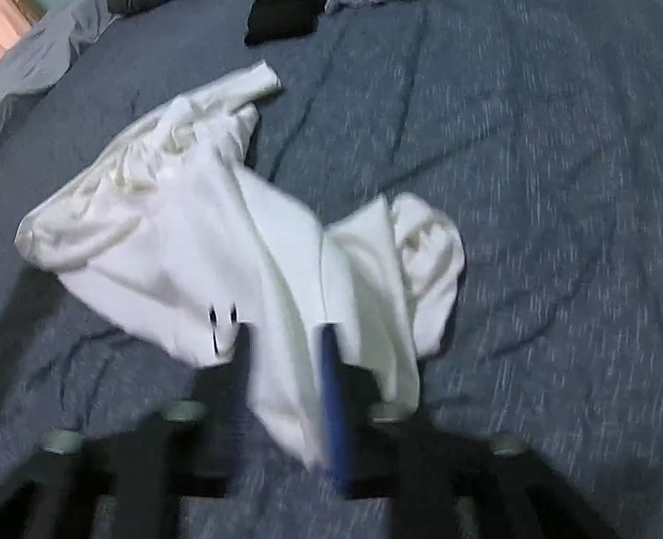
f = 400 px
point (88, 419) camera range = 28.7 centimeters.
lens-to-point (537, 233) distance = 25.3 centimeters.
point (548, 415) distance from lens = 19.4 centimeters.
point (297, 169) ↔ point (548, 415) distance = 28.5 centimeters.
depth to point (522, 400) = 20.5 centimeters.
point (570, 242) distance from viewpoint = 24.1 centimeters.
viewer distance to point (62, 356) = 33.3 centimeters.
point (297, 169) distance from viewpoint = 35.5 centimeters.
